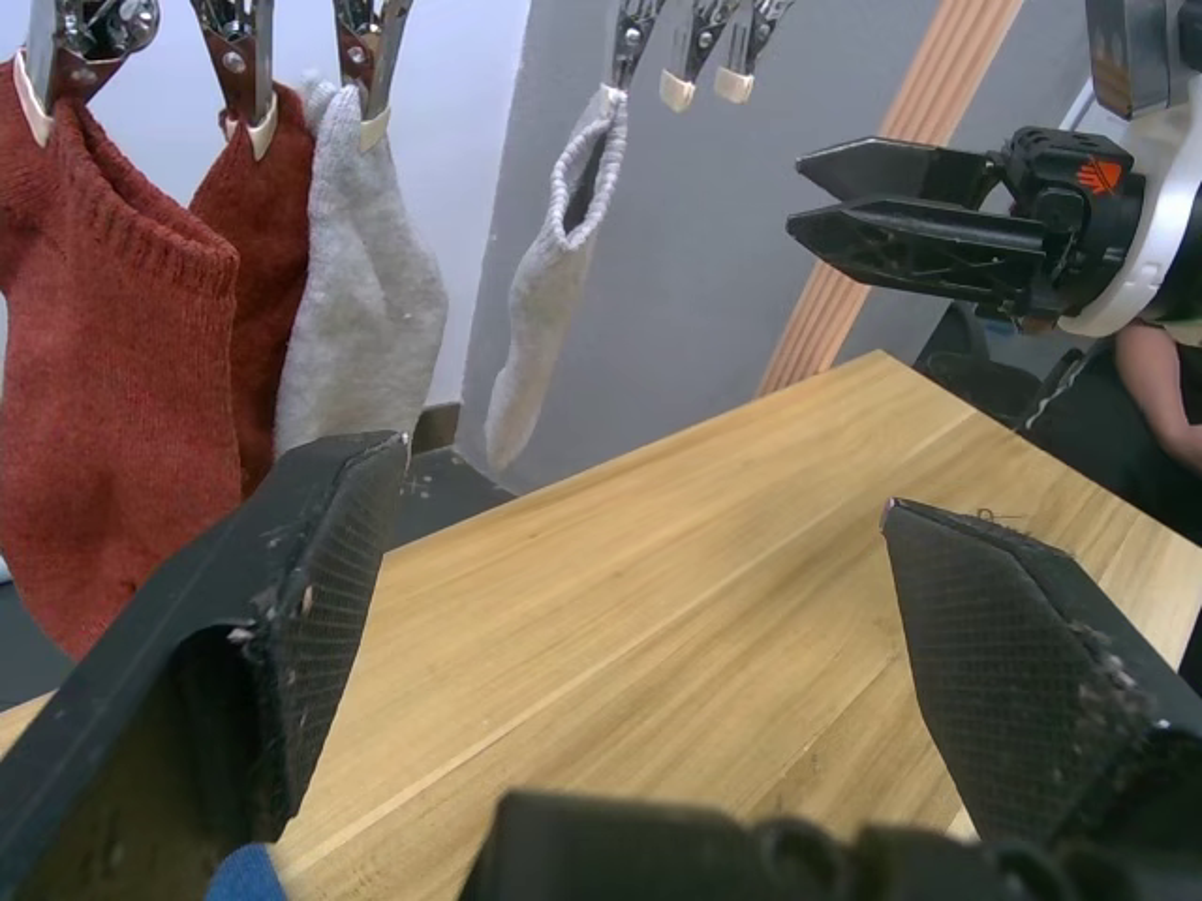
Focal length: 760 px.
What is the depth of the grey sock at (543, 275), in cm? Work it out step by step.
Actual size ≈ 2.6 cm
Edge pixels: (518, 267), (580, 288)
Apparent size = √((580 − 518)² + (288 − 267)²) = 65 px
Distance = focal length × actual size ÷ apparent size = 760 × 2.6 ÷ 65 = 30.4 cm
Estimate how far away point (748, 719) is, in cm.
31.5
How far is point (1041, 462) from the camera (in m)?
0.563
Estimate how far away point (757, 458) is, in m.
0.471
